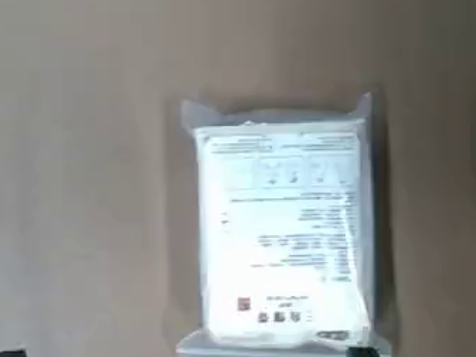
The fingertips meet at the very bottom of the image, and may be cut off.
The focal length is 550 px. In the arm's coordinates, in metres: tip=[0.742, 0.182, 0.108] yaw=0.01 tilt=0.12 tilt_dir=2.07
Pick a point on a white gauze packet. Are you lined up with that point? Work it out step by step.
White gauze packet: pixel (285, 174)
Spot straight below the gripper: (214, 287)
Gap right in the image: about 0.030 m
Gap up in the image: about 0.048 m
Image right, in the arm's axes = (cos(yaw), sin(yaw)) = (cos(0.01), sin(0.01)) = (1.000, 0.010)
Image up, in the arm's axes = (-sin(yaw), cos(yaw)) = (-0.010, 1.000)
Move = gap right * image right + gap up * image up = 0.030 * (1.000, 0.010) + 0.048 * (-0.010, 1.000) = (0.030, 0.048) m
Goal = tip + move = (0.742, 0.182) + (0.030, 0.048) = (0.772, 0.230) m
Length of the move = sqrt(0.030^2 + 0.048^2) = 0.057 m
Lined up (within 0.02 m)? 0.057 >= 0.02, so no
